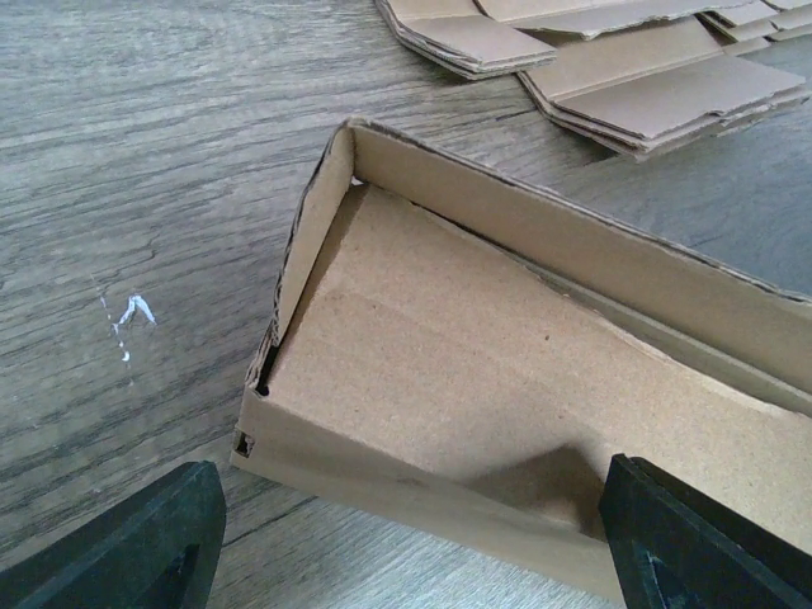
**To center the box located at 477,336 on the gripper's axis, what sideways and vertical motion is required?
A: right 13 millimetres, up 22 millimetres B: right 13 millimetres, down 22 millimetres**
A

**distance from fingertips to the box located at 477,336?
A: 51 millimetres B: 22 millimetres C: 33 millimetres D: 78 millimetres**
C

